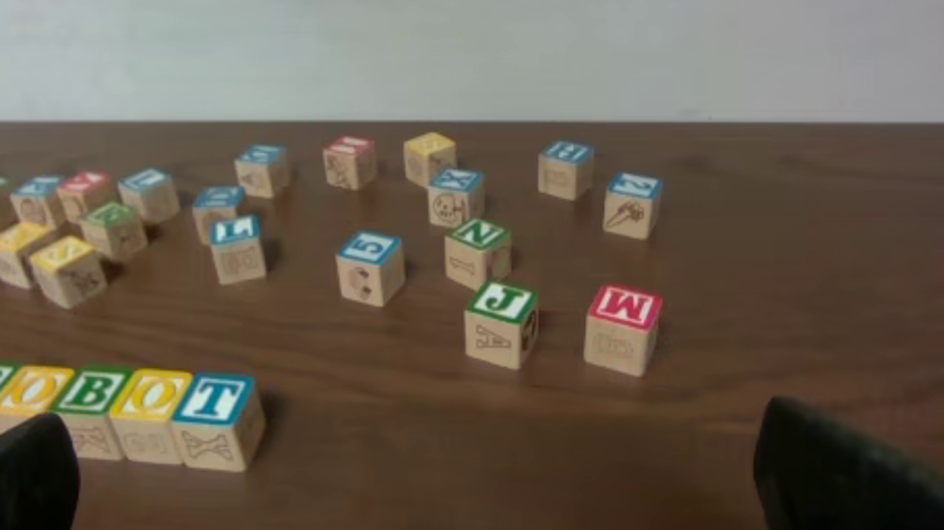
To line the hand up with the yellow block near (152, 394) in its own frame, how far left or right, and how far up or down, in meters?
It's 0.115 meters to the left and 0.126 meters down.
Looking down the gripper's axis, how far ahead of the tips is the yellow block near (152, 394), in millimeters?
The yellow block near (152, 394): 174 millimeters.
